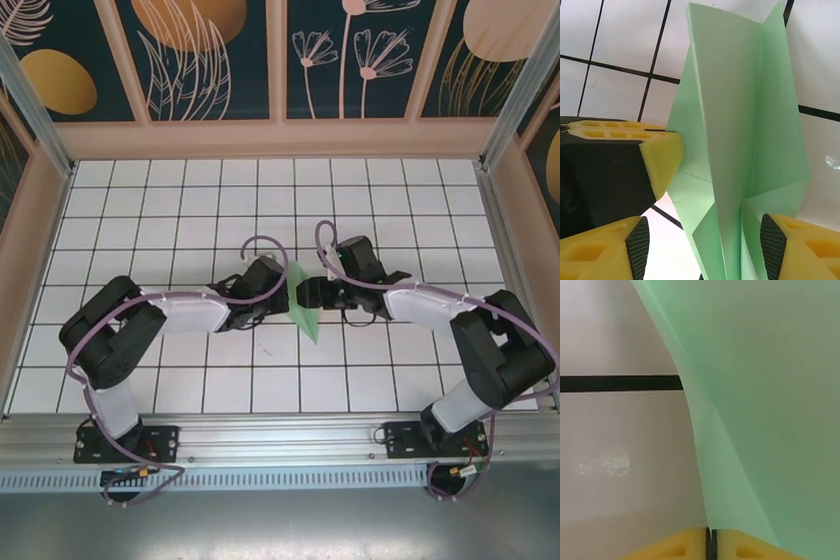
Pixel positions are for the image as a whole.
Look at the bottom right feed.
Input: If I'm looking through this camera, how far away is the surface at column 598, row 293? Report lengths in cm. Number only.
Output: 11
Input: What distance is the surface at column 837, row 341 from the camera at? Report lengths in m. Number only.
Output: 0.14
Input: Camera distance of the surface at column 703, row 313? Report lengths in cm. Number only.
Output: 12
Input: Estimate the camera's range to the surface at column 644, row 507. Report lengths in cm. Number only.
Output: 11
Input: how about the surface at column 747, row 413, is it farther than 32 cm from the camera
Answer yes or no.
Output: No.
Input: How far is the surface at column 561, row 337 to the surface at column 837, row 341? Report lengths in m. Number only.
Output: 0.08
